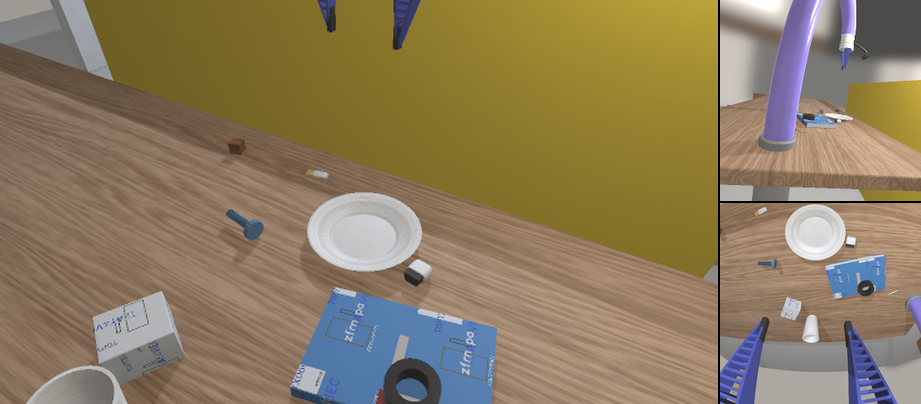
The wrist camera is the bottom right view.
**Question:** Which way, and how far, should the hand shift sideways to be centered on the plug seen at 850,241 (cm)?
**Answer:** 9.1 to the right

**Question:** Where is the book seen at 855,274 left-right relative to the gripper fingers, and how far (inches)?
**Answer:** 4.8 to the right

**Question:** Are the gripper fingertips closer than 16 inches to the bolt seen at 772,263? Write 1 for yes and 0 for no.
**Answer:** 1

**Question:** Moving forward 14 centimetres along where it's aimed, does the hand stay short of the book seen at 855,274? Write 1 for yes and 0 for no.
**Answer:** 1

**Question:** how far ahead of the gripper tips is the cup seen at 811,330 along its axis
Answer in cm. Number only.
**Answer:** 19.1

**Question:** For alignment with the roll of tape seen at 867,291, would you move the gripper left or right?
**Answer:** right

